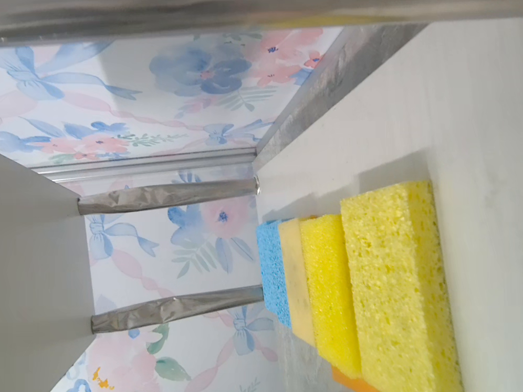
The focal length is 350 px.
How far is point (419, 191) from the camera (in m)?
0.192
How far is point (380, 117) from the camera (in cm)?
22.8
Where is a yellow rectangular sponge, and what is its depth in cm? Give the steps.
Pixel: (301, 319)
Edge pixels: (290, 220), (301, 339)
Span in the image = sqrt((301 - 290)^2 + (339 - 220)^2) = 120 px
True span: about 11.8 cm
Depth = focal length * true span / span in the image = 350 * 11.8 / 120 = 34.4 cm
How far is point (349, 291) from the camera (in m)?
0.274
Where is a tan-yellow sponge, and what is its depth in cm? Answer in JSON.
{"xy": [389, 219], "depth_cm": 21.1}
